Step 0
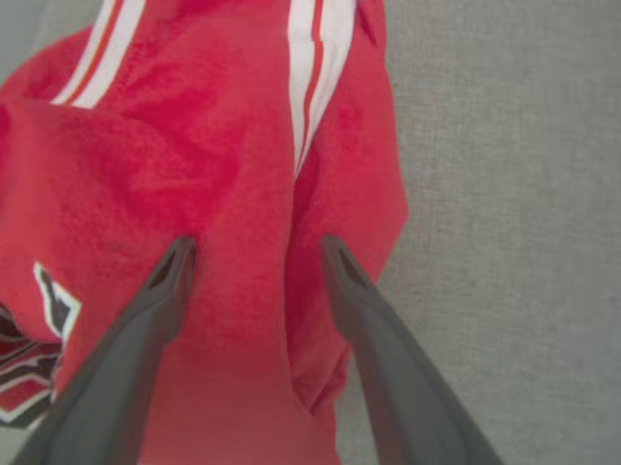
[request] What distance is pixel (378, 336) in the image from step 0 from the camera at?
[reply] about 7.3 centimetres
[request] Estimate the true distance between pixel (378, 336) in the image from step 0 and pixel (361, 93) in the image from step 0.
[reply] about 10.4 centimetres
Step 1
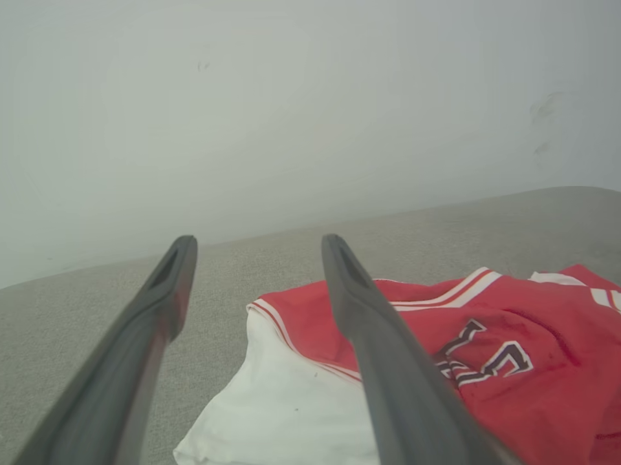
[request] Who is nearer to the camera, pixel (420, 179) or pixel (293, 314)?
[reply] pixel (293, 314)
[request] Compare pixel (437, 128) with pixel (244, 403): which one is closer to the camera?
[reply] pixel (244, 403)
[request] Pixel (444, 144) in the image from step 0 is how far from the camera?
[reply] about 15.7 centimetres
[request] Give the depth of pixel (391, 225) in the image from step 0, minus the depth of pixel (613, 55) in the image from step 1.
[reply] -60.6 centimetres
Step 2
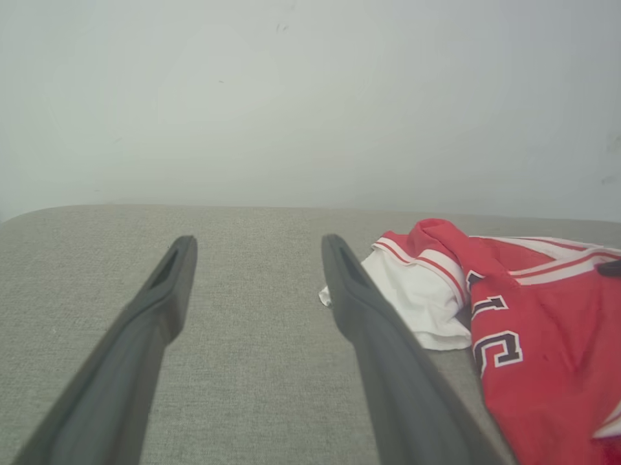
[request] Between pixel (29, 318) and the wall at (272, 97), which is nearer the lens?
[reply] pixel (29, 318)
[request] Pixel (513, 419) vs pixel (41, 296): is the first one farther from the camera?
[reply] no
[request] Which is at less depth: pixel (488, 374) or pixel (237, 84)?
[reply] pixel (488, 374)
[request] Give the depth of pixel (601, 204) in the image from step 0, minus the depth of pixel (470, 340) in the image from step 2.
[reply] -12.6 centimetres
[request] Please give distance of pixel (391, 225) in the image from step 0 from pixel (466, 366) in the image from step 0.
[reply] about 7.1 centimetres
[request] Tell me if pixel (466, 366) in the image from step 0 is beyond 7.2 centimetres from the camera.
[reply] yes
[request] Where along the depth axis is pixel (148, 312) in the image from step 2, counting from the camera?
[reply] about 7.0 centimetres
